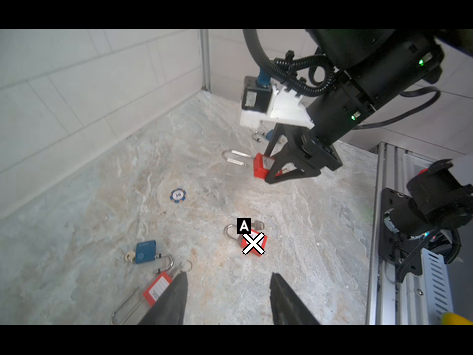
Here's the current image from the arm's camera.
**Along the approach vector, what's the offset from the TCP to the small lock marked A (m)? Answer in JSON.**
{"value_m": 0.189}

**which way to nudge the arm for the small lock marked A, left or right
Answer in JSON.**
{"value": "right"}

